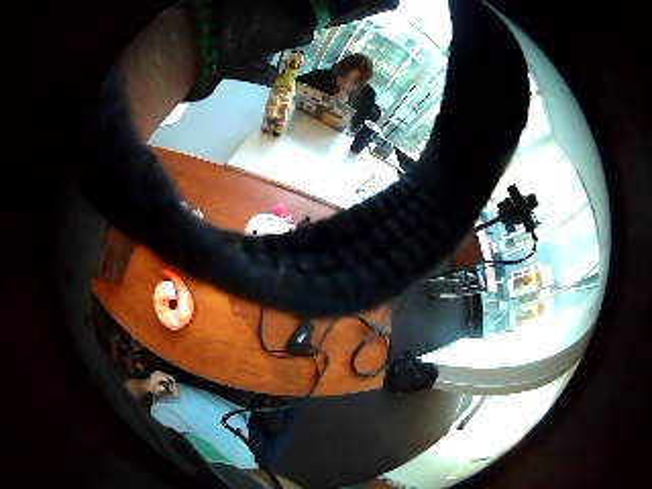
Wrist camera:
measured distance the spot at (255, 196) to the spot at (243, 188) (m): 0.05
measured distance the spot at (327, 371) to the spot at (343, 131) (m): 0.99
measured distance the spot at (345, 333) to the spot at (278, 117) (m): 0.76
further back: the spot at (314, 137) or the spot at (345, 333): spot at (314, 137)
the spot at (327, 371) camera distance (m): 0.33
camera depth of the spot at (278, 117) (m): 0.46
